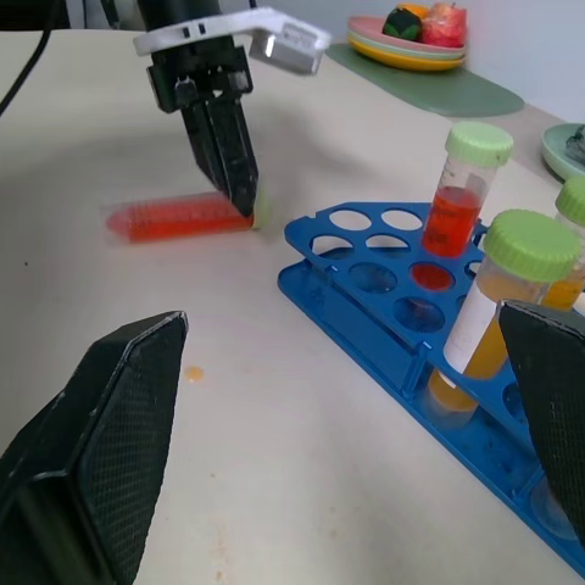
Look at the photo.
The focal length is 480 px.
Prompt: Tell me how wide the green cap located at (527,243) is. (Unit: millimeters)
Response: About 33 mm.

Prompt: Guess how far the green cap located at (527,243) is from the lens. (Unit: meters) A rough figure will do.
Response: About 0.18 m.

